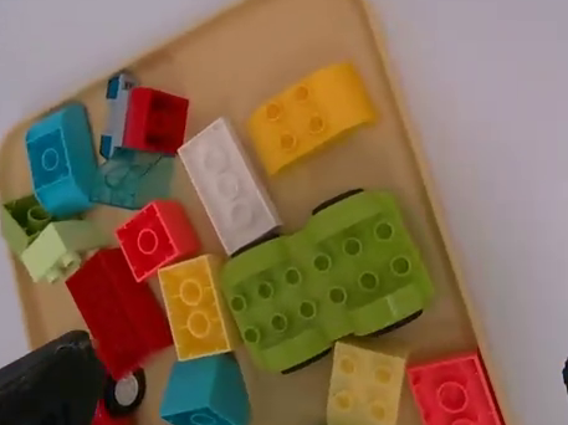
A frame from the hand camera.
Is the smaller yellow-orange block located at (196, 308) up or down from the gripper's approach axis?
down

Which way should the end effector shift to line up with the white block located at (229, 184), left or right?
left

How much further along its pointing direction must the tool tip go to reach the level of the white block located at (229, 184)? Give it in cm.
approx. 15.2 cm

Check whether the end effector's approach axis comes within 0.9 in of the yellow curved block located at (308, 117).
yes

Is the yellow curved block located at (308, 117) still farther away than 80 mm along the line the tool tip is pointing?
yes

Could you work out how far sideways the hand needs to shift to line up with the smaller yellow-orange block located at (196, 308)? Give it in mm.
left by 67 mm

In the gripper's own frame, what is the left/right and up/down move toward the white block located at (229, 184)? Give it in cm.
left by 5.1 cm, then down by 3.6 cm

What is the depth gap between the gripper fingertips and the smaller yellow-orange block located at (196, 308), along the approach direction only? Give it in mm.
approx. 120 mm

